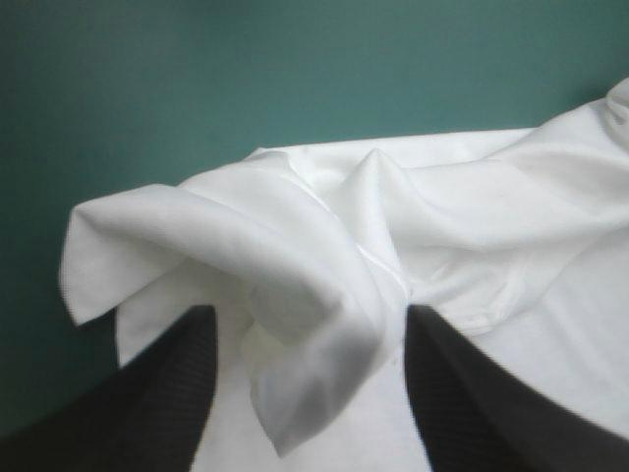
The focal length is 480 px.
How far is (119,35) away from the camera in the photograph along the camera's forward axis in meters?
0.26

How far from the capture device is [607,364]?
274mm

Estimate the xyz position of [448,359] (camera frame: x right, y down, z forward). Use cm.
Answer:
(2.5, 2.7, 9.0)

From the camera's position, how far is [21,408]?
0.21m

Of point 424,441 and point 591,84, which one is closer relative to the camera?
point 424,441

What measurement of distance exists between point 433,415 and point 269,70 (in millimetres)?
216

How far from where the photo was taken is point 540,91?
0.31 meters

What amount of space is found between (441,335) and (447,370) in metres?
0.01

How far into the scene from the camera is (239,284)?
0.20 meters

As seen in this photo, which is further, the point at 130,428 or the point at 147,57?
the point at 147,57

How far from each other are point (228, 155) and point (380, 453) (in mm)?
165

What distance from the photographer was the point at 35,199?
22.9cm

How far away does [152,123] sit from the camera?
0.25 meters

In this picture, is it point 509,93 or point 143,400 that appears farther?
point 509,93

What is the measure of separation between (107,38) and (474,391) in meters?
0.25

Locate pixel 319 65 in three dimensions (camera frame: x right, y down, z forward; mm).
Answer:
(5, -84, 279)

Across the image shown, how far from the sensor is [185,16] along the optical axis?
0.876 feet
